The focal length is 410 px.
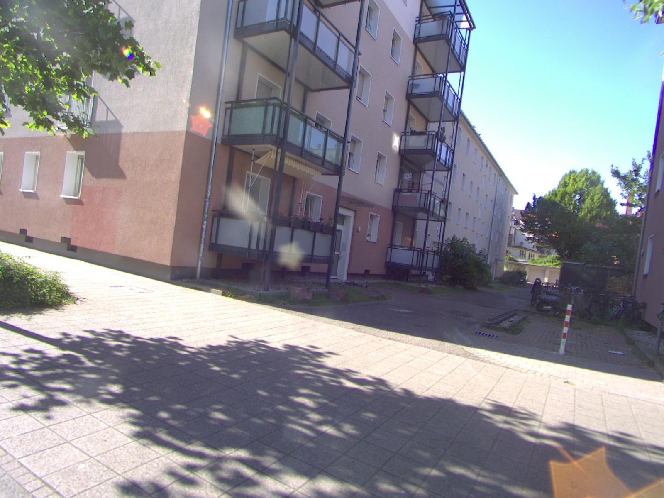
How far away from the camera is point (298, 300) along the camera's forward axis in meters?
9.87

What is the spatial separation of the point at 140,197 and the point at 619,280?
60.1 feet

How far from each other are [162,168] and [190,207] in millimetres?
1193

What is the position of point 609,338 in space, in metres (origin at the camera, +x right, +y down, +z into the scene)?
(7.44, 2.31, 10.80)

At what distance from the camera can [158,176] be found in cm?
1070

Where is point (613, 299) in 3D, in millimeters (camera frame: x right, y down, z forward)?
(12501, 2153, 17931)

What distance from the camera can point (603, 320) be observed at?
1516 centimetres

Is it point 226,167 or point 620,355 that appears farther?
point 226,167

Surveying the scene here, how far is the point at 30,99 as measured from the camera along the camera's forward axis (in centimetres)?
693

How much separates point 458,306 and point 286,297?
21.3ft

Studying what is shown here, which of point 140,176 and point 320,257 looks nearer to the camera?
point 140,176

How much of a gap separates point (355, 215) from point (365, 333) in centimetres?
1107

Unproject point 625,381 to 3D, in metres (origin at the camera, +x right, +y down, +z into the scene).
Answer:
(4.52, 1.96, 6.18)

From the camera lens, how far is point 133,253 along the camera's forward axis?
11.1m

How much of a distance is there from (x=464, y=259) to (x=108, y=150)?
63.7ft

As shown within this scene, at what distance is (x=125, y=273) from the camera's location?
37.6 ft

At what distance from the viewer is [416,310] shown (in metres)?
12.1

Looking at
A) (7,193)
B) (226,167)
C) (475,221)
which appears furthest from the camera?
(475,221)

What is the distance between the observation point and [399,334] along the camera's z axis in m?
7.96

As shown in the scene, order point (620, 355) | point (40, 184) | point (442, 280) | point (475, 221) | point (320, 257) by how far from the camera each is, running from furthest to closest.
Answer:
point (475, 221), point (442, 280), point (40, 184), point (320, 257), point (620, 355)

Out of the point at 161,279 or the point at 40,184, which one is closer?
the point at 161,279

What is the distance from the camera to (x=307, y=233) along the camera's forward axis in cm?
1209

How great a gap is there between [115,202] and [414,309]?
29.8ft
